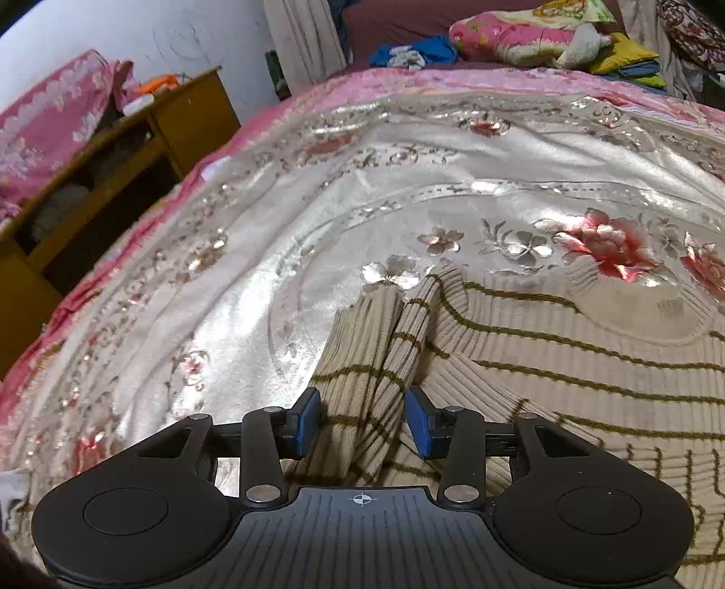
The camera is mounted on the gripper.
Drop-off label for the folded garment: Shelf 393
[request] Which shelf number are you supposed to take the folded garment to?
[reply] The folded garment should go to shelf 393.
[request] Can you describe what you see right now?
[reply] My black gripper with blue-tipped fingers is over a beige sweater with dark stripes, lying on a shiny silvery floral bed cover, with a wooden cabinet and colorful fabrics in the background.
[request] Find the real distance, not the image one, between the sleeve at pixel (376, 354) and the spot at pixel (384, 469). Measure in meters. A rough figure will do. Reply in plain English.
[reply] roughly 0.06 m
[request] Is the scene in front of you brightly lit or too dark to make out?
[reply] Brightly lit
